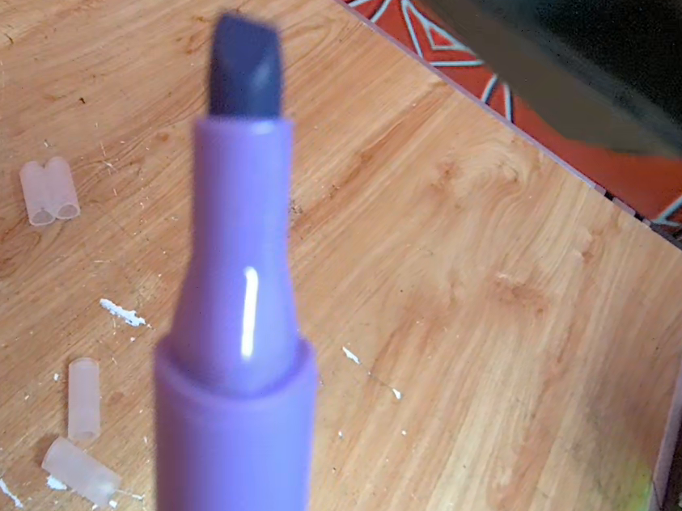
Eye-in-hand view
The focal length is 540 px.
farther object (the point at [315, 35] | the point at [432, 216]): the point at [315, 35]
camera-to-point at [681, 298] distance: 49.8 centimetres
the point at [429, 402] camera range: 35.0 centimetres
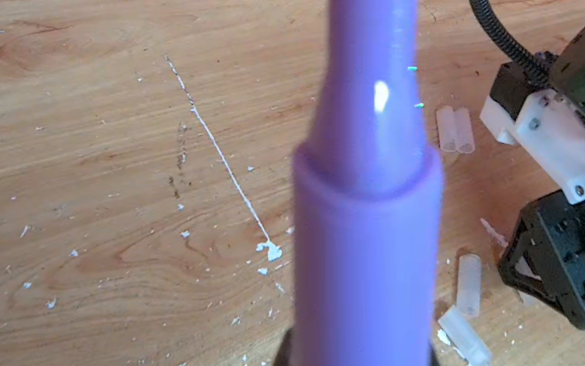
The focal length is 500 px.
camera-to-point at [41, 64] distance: 39.1 centimetres
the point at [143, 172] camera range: 36.5 centimetres
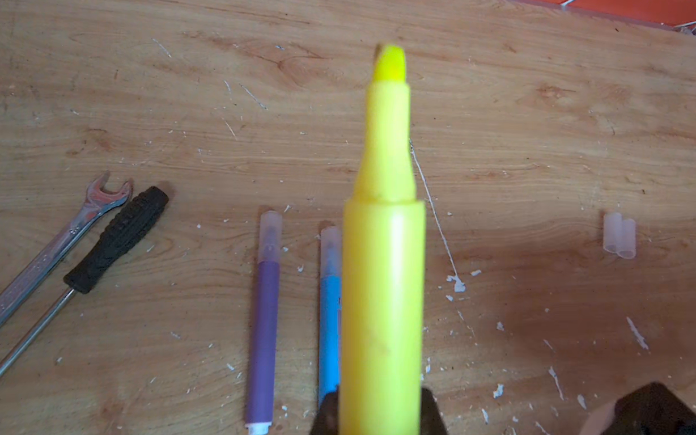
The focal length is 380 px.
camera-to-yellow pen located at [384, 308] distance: 6.4 centimetres
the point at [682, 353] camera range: 33.4 centimetres
